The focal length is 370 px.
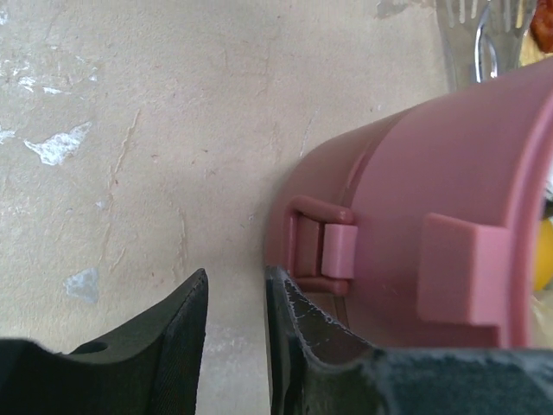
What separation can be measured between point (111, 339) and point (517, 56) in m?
0.366

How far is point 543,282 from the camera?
0.155m

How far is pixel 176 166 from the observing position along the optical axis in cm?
20.5

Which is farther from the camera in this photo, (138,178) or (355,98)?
(355,98)

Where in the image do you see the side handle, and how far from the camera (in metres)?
(320, 247), 0.147 metres

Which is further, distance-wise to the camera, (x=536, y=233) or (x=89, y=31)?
(x=89, y=31)

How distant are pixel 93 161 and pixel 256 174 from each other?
91mm

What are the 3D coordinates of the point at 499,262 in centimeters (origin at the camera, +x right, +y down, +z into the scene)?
(4.8, 1.2, 8.2)

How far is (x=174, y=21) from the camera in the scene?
8.10 inches

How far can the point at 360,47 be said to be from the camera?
0.874 feet

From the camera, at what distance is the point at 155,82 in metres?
0.200

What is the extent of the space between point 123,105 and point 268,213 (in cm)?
10.3

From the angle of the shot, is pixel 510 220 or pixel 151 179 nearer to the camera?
pixel 510 220

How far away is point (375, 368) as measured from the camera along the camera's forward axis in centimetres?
3.3

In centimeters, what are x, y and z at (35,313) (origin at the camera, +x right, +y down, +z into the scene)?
(-11.6, 5.1, 17.2)

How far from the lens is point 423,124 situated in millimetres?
130

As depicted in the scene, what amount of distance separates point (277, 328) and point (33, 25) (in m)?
0.186

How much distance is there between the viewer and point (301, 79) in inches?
9.57
